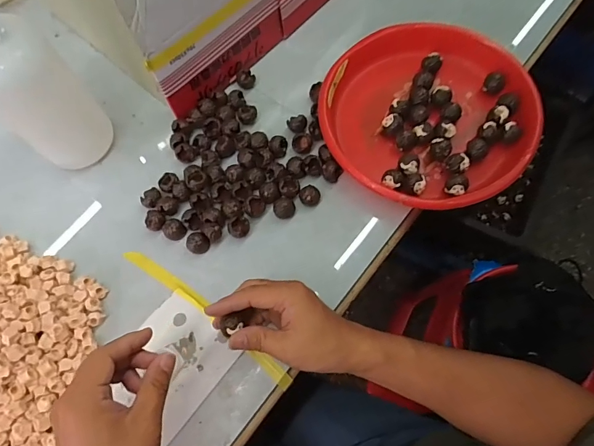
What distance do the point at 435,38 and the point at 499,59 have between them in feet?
0.266

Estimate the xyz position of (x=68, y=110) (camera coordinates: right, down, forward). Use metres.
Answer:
(-0.248, -0.122, 0.441)

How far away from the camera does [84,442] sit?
27.6 centimetres

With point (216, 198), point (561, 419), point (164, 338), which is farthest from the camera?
point (216, 198)

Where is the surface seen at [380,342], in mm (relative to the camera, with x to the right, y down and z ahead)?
(80, 114, 390)

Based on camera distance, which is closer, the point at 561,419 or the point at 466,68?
the point at 561,419

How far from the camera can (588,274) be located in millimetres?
1164

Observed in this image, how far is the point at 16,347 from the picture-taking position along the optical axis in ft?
1.344

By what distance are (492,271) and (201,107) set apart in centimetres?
53.3

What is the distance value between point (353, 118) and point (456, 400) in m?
0.343

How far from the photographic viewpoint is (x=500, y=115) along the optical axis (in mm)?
491

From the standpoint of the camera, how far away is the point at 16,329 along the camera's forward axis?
1.369 ft

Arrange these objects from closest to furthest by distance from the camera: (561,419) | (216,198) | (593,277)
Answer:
(561,419), (216,198), (593,277)

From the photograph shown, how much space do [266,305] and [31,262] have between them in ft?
0.962

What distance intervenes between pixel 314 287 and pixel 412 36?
1.107 ft

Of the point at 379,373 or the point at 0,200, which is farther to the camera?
the point at 0,200

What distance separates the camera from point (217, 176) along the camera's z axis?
19.43 inches

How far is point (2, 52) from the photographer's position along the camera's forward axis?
38.1 cm

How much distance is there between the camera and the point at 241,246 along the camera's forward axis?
1.577ft

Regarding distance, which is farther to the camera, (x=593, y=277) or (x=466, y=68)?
(x=593, y=277)

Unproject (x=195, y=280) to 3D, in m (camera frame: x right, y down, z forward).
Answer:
(-0.119, 0.068, 0.468)

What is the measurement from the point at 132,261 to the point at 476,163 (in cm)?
42.0

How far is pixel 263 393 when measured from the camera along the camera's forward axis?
418mm
